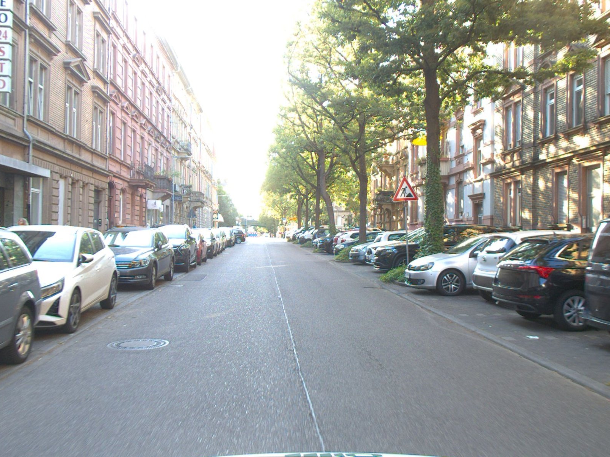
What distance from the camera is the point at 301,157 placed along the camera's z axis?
53.6 m

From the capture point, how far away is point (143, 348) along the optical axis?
302 inches

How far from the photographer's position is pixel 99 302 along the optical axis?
34.4 ft

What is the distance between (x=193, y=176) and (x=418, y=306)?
59.4 m

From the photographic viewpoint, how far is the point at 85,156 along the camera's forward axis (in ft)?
90.9

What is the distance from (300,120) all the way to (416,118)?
17682mm

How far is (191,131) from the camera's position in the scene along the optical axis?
2667 inches

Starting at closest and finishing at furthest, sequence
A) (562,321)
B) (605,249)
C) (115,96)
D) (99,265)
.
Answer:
1. (605,249)
2. (562,321)
3. (99,265)
4. (115,96)

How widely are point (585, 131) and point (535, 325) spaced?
50.7 ft

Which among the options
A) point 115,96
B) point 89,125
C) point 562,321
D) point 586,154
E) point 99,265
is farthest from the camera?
point 115,96

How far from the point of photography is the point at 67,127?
25.4 metres

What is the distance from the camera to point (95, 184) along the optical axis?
29015mm

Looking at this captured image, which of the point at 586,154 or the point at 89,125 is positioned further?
the point at 89,125

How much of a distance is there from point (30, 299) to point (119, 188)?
1134 inches

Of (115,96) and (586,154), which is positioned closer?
(586,154)

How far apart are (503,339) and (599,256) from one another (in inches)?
67.8

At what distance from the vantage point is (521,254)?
33.4 ft

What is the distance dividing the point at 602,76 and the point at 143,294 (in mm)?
17507

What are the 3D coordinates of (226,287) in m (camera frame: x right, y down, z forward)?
(-2.01, 1.45, 15.76)

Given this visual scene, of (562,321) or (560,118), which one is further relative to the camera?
(560,118)

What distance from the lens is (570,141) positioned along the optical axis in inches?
948

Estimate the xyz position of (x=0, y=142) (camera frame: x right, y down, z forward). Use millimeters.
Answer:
(-9236, -2491, 18595)

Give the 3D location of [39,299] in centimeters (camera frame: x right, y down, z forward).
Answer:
(-324, 83, 750)
